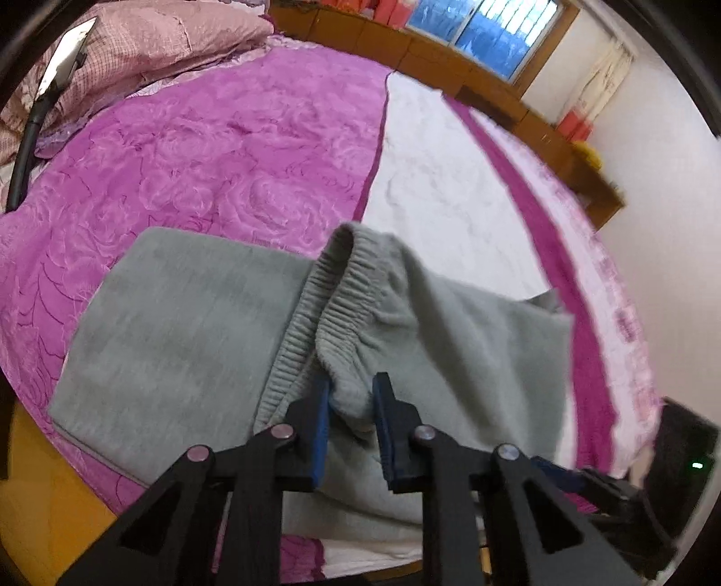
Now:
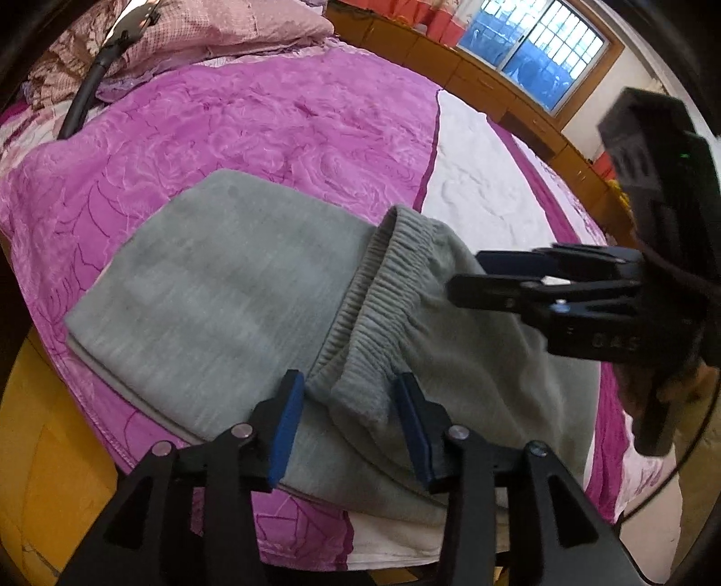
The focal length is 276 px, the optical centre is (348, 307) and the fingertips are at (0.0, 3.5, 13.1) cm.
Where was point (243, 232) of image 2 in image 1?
[173, 297]
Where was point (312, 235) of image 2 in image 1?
[239, 284]
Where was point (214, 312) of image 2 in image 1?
[160, 382]
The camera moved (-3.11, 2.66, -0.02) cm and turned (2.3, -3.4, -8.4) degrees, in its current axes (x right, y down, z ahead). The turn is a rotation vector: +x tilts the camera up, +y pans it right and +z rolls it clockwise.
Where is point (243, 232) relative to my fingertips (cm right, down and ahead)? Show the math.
In image 1: (173, 297)
Lens distortion: large, but it mostly cancels out here
Corrected for the turn = (173, 297) rotated by (-2.3, 3.4, 8.4) degrees = (198, 285)
Shift in y = 285 - 232 = 53 px
Pixels from centre = 285 - 307 = -22 px
Depth = (focal length * move down - pixels from centre * move ahead) / shift = (276 * 2.66 - (-22) * (-0.02)) / 53 = (734.16 - 0.44) / 53 = 733.72 / 53 = 13.8 cm
Right of the camera: about -5.7 cm
Down from the camera: about -4.1 cm
Offset = (right, down, depth) - fingertips = (-5.7, -4.1, 13.8) - (0.0, 3.5, 13.1) = (-5.7, -7.6, 0.7) cm
Between the fingers? no
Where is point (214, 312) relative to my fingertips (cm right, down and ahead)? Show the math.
In image 1: (160, 382)
Lens distortion: too large to triangulate
Depth: about 11.3 cm
Right of the camera: about -6.0 cm
Down from the camera: about 0.2 cm
Offset = (right, down, depth) - fingertips = (-6.0, 0.2, 11.3) - (0.0, 3.5, 13.1) = (-6.0, -3.3, -1.8) cm
Between the fingers? no
